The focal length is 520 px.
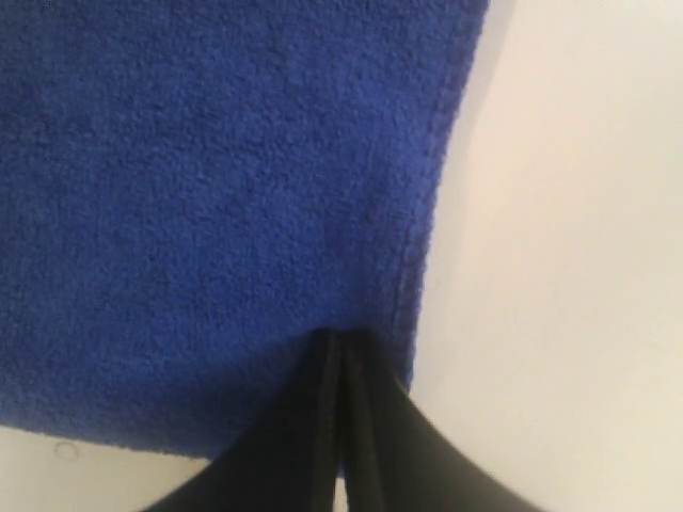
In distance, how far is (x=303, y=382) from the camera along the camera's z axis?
0.301 ft

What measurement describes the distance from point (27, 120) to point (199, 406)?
0.240ft

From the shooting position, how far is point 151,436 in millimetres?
126

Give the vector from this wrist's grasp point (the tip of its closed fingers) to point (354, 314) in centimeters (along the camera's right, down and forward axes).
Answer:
(0.4, -1.4, -0.1)

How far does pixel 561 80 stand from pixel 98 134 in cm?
10.2

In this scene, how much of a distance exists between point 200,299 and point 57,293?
0.102 feet

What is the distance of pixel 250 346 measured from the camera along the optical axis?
0.394 ft

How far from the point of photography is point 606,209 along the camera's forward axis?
0.417 ft

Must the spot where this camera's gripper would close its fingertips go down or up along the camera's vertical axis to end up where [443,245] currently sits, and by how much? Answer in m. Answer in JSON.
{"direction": "up", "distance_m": 0.029}

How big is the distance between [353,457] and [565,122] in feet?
0.287

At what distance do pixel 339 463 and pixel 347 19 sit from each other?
89 mm

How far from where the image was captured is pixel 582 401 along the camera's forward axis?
13.8 centimetres

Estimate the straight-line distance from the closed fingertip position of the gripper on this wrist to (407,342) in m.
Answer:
0.017

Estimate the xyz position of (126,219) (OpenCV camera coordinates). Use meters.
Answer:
(-0.046, -0.003, 0.114)

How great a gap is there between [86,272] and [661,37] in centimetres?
13.8

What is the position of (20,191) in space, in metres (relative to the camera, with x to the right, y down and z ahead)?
(-0.068, -0.009, 0.114)

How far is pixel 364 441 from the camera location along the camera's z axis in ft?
0.249

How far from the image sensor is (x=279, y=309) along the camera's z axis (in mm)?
118

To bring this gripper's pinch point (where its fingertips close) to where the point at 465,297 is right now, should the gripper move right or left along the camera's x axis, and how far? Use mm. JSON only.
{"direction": "right", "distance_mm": 32}

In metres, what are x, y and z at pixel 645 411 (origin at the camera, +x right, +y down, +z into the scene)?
(0.080, 0.047, 0.140)

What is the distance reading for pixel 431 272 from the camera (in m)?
0.130

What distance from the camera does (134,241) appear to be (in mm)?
115
